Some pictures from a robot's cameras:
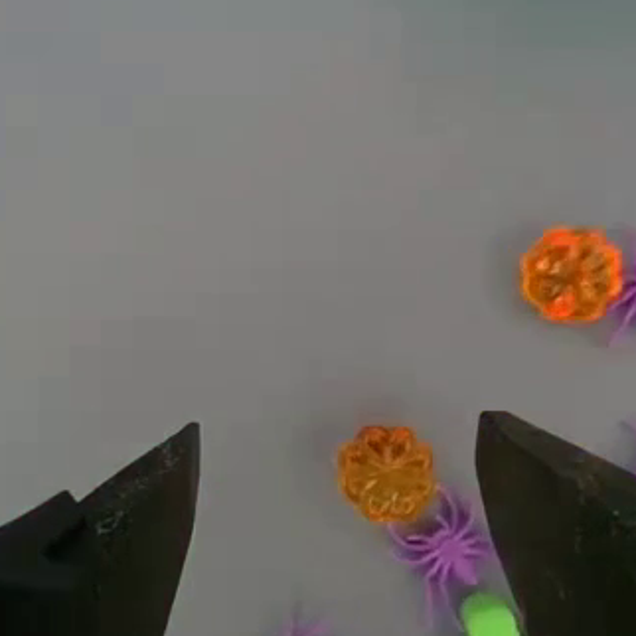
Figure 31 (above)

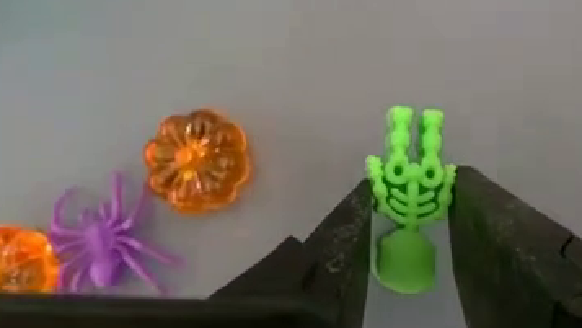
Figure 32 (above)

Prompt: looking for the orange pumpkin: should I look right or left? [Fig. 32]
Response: left

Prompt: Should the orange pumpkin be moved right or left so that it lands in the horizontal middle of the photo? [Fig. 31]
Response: left

